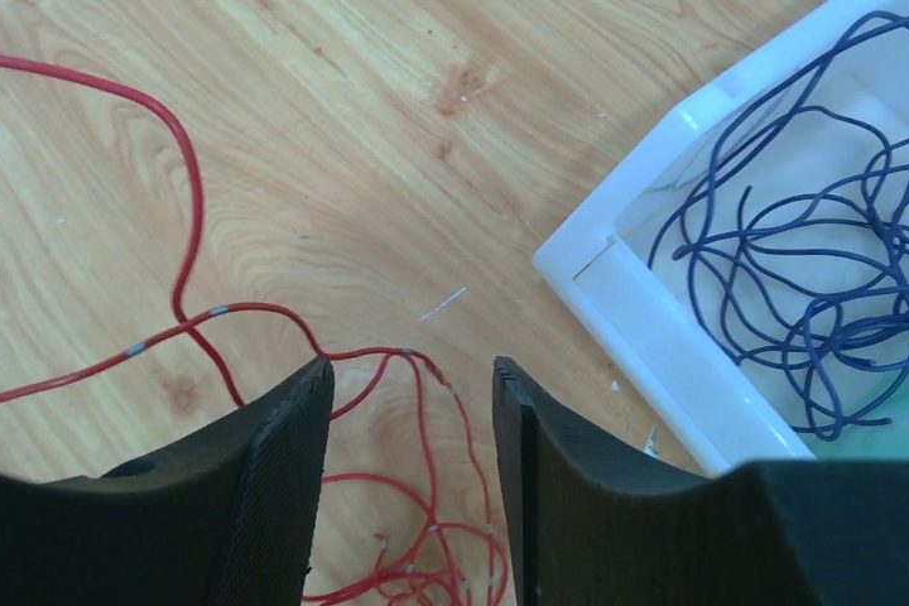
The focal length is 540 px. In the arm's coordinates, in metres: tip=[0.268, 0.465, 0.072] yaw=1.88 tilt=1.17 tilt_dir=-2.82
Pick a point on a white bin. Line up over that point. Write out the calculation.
White bin: pixel (899, 82)
Spot straight below the gripper: (423, 397)
Offset right in the image ≈ 0.176 m
Offset up in the image ≈ 0.111 m
Image right, in the arm's axes = (cos(yaw), sin(yaw)) = (cos(1.88), sin(1.88)) = (-0.304, 0.953)
Image up, in the arm's axes = (-sin(yaw), cos(yaw)) = (-0.953, -0.304)
Move = offset right · image right + offset up · image up = 0.176 · (-0.304, 0.953) + 0.111 · (-0.953, -0.304) = (-0.159, 0.134) m
New position = tip + move = (0.268, 0.465) + (-0.159, 0.134) = (0.109, 0.599) m
Length of the move = √((-0.159)² + 0.134²) = 0.208 m
Lined up already (within 0.02 m)? 0.208 ≥ 0.02, so no
